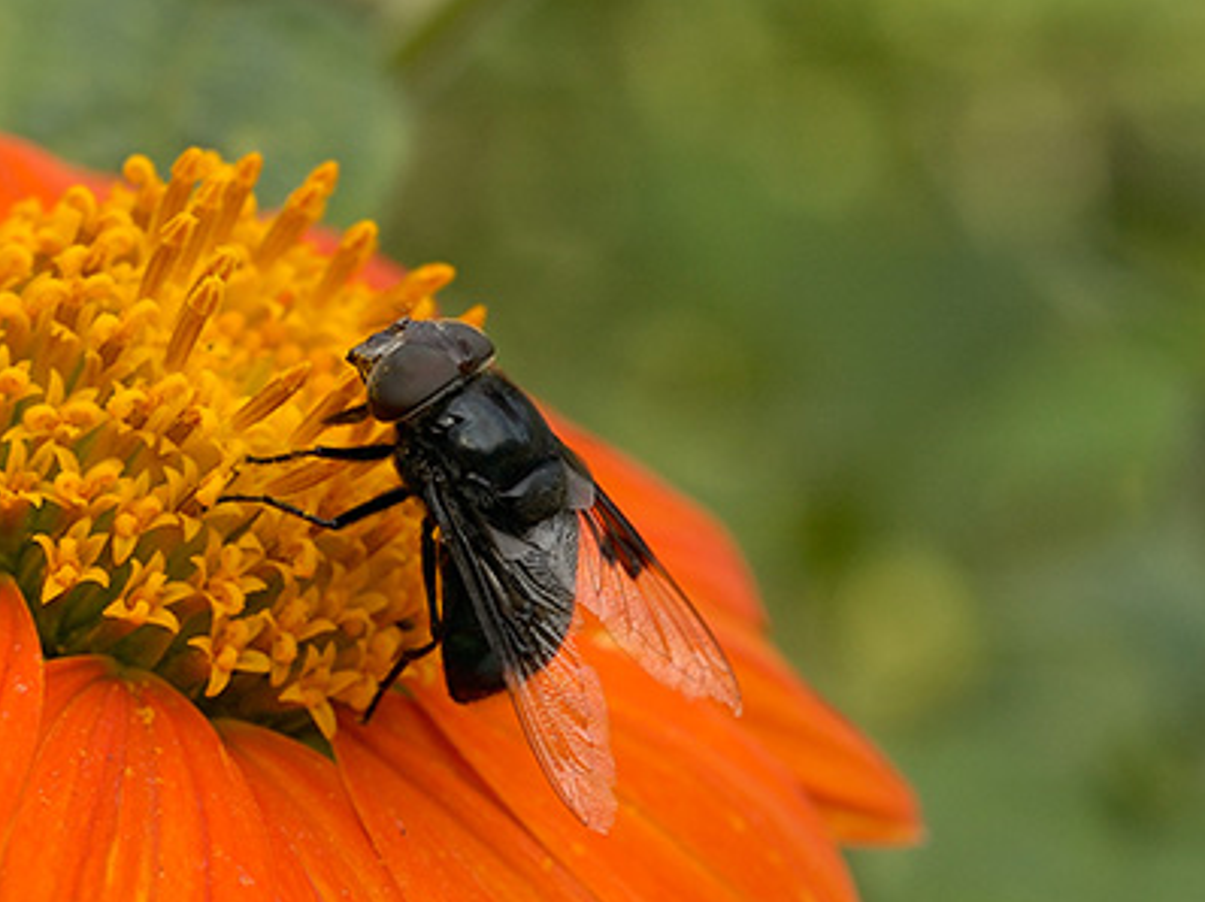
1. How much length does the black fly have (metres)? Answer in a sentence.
Measured end to end, the black fly is approximately 0.021 m.
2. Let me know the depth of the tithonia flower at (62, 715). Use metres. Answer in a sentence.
The tithonia flower at (62, 715) is at a depth of 0.132 m.
